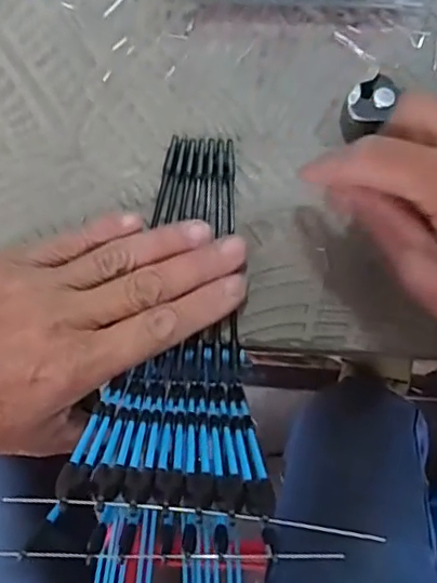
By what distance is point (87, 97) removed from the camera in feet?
0.981

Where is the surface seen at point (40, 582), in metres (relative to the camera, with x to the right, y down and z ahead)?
(-0.128, 0.209, 0.432)

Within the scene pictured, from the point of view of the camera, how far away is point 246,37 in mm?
309

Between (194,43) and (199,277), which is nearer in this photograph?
(199,277)

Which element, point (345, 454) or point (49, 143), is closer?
point (49, 143)

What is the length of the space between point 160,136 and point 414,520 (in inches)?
13.67

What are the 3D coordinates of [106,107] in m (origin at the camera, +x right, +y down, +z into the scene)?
(-0.055, -0.091, 0.298)

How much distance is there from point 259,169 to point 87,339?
116 millimetres

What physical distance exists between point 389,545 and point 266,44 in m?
0.354

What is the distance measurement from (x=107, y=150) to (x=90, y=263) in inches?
2.45

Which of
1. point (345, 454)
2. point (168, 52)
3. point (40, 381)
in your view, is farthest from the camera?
point (345, 454)

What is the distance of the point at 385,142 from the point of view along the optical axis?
8.74 inches

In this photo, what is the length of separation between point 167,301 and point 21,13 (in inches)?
6.78

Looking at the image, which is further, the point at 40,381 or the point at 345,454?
the point at 345,454

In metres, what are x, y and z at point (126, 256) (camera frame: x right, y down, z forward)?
(-0.041, -0.015, 0.269)

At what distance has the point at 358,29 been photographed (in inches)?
12.22

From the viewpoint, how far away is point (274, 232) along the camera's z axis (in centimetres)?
28.8

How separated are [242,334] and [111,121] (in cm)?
12.2

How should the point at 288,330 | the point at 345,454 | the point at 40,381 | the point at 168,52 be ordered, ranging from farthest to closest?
the point at 345,454 > the point at 168,52 > the point at 288,330 > the point at 40,381

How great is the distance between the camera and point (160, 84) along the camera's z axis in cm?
30.2

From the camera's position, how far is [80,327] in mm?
253

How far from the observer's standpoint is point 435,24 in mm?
311

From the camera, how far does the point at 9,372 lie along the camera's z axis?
243mm
